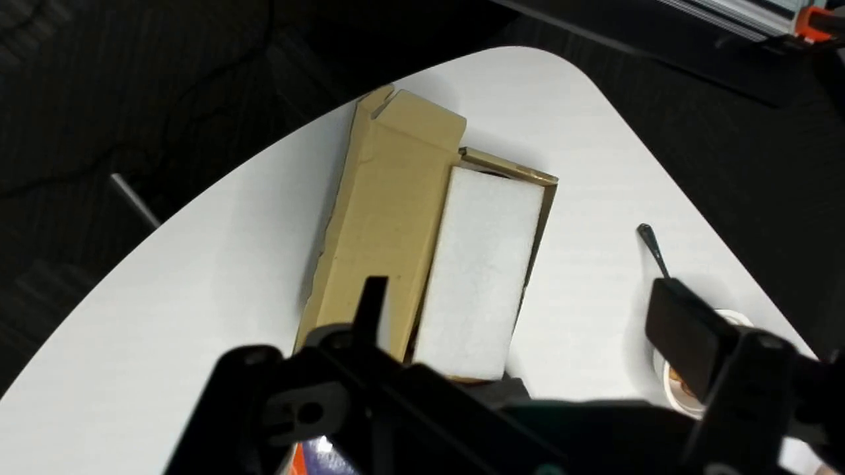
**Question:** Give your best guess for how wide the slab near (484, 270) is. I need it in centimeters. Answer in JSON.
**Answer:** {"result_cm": 11.2}

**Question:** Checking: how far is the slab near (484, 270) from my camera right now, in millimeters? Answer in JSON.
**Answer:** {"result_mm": 541}

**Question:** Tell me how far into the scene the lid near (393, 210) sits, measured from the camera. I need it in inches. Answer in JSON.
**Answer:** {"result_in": 19.4}

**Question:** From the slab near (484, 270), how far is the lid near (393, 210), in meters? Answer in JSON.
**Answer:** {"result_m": 0.127}

